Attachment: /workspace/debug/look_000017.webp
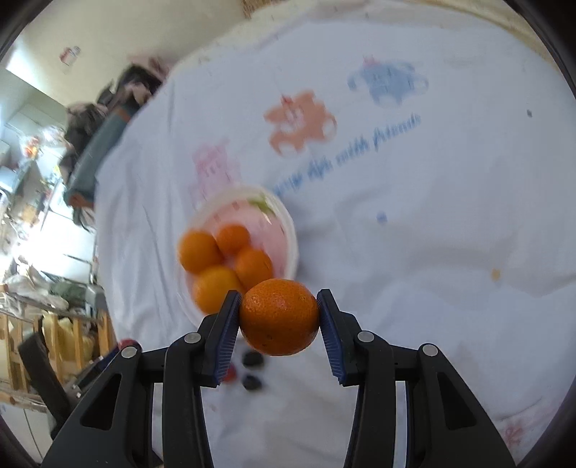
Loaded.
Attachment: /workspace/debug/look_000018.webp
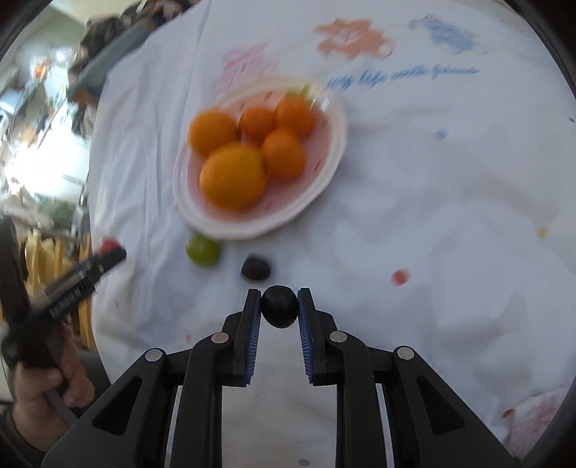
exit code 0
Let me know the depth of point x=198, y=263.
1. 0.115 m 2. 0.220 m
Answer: 2
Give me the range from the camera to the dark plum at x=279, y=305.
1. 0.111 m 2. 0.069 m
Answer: 1
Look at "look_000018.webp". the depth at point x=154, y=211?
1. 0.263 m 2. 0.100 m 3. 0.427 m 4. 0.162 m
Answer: 1
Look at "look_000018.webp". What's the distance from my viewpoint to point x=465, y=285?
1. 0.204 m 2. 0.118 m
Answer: 2
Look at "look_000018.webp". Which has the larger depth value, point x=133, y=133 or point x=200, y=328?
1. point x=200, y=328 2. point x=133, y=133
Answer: 2
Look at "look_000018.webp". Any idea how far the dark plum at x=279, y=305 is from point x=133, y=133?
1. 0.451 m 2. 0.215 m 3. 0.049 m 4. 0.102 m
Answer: 1
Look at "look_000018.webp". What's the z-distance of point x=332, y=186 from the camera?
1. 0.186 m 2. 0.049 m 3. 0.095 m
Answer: 1
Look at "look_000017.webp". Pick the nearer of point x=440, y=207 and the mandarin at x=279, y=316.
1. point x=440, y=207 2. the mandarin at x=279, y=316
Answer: 2
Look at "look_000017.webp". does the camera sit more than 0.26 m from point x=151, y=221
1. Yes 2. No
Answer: 1
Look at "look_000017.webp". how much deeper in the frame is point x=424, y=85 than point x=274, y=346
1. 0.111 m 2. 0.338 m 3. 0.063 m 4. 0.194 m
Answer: 1
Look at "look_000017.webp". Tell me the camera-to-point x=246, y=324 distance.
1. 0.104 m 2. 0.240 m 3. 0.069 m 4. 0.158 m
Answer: 1
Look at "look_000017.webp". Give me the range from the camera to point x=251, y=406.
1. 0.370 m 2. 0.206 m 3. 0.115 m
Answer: 2
